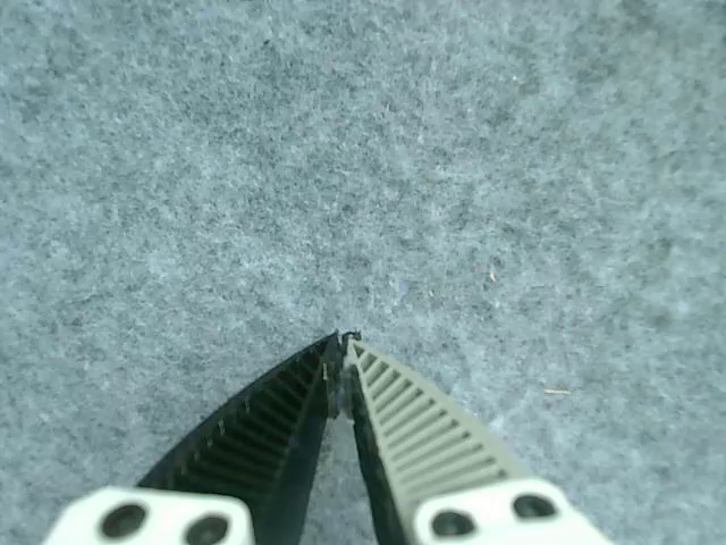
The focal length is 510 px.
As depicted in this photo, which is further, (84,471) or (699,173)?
(84,471)

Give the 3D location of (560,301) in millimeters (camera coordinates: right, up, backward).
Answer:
(47, -7, -122)

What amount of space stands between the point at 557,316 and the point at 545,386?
1.8 centimetres

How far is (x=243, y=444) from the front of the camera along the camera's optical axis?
9.0 centimetres

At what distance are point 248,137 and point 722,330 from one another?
122 millimetres

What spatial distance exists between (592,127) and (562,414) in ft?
0.226

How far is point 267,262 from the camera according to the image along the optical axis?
12.7cm

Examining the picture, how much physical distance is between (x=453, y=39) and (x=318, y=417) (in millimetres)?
89

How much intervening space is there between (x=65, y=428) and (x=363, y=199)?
10.1 centimetres

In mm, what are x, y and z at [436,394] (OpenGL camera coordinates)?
(14, -24, -99)

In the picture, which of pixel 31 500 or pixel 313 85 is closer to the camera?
pixel 313 85

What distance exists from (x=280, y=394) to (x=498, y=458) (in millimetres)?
44

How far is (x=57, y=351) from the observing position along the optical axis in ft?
0.442

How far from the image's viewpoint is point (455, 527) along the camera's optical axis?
7.2cm

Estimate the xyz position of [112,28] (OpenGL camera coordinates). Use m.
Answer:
(-0.059, 0.058, -0.122)

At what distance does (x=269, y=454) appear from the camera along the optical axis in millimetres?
88

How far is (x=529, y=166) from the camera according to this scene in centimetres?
11.9

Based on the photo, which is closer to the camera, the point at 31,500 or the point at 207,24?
the point at 207,24

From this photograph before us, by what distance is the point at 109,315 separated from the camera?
0.132 m

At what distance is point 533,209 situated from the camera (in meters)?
0.120

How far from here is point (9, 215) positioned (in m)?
0.131
